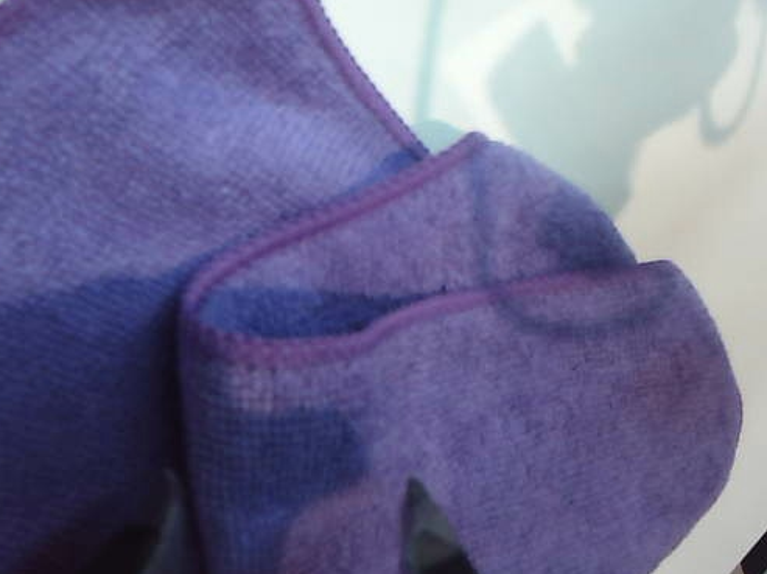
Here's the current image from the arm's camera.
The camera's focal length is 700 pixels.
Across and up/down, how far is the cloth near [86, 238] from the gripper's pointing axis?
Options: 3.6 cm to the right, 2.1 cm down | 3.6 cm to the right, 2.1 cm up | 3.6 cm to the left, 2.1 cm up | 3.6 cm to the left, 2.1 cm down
3.6 cm to the left, 2.1 cm up
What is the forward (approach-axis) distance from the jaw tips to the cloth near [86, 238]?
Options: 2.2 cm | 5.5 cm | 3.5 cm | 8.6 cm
3.5 cm
